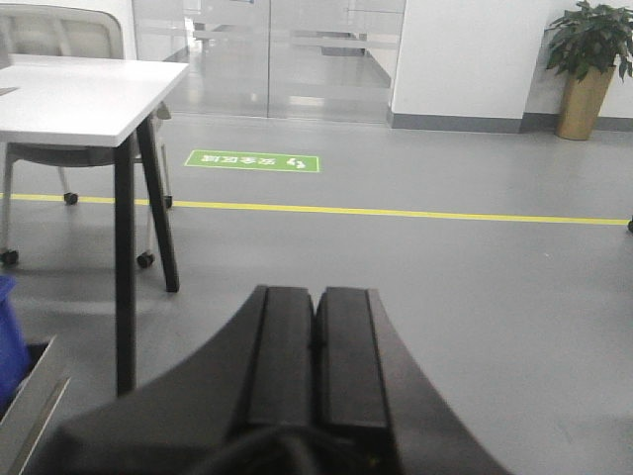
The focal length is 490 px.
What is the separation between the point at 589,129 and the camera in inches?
140.73

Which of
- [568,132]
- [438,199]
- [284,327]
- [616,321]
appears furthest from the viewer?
[568,132]

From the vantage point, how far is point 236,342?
0.307ft

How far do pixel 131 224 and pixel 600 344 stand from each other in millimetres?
1434

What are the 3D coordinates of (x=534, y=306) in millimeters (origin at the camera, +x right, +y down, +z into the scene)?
(795, 315, 1698)

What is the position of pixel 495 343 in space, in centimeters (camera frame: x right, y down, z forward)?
(58.5, 39.6, 150.9)

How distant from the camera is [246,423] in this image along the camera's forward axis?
7.5 centimetres

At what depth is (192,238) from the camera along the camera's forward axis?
200.1 cm

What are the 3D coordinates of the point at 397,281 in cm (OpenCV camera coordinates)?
(33.9, 24.3, 179.1)

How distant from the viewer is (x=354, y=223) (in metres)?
2.21

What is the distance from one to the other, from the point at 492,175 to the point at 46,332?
2.41 metres

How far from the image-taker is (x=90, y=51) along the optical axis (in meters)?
1.46

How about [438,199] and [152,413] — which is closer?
[152,413]

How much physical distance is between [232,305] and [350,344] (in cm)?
156.6

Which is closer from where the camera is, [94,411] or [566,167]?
[94,411]

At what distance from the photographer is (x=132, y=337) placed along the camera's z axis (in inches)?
45.56

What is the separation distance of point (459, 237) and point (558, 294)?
469 mm

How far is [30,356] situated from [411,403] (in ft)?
3.29

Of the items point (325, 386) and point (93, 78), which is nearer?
point (325, 386)

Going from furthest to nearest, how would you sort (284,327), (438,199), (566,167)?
1. (566,167)
2. (438,199)
3. (284,327)

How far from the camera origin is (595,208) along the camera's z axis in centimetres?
249.3

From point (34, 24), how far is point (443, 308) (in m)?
1.54

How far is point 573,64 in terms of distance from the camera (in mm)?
3386
